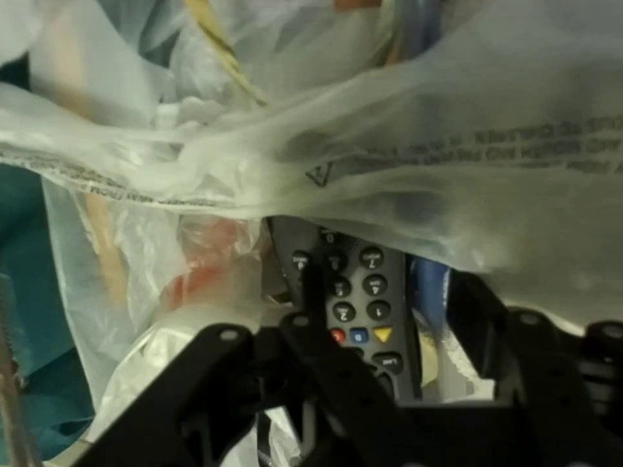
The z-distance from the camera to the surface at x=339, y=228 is 15.8cm.
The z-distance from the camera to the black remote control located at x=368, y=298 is 17.1cm.
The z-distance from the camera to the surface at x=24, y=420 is 18.2cm.
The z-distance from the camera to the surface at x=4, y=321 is 16.7cm.
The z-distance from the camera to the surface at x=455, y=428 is 9.0cm.
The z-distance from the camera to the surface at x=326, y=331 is 12.0cm.
